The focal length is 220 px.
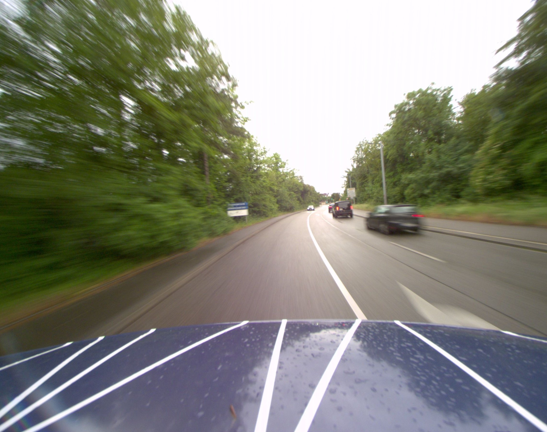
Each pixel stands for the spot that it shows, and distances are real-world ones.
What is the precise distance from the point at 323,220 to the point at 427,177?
10.6 metres

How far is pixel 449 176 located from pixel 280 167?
41377 mm

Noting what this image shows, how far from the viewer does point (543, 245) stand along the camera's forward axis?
21.5ft

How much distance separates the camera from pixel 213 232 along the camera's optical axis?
11.3 metres

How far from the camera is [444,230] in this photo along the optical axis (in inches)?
426

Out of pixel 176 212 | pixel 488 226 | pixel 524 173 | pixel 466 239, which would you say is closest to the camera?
pixel 176 212

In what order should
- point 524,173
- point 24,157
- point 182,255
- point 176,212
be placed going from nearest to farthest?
point 24,157, point 176,212, point 182,255, point 524,173

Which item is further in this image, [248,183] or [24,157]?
[248,183]

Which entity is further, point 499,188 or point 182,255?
point 499,188

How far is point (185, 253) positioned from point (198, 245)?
1.76 m

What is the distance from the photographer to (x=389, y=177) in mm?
32910

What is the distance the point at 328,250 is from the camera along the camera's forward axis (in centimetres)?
813

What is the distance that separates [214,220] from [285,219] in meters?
13.8

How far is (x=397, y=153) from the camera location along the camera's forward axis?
27.7m

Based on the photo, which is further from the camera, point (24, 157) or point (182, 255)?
point (182, 255)

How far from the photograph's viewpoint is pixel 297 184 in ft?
221

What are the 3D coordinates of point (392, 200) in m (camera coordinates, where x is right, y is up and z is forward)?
(15.70, 1.99, 28.18)

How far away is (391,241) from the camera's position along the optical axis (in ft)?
31.1

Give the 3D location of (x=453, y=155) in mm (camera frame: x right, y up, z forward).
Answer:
(16573, 5564, 19151)

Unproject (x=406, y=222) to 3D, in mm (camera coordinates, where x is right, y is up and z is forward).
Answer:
(5548, -251, 8870)

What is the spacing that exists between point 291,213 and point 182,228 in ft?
128

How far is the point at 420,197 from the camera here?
20957 mm

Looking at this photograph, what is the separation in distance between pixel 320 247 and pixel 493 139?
14868 millimetres
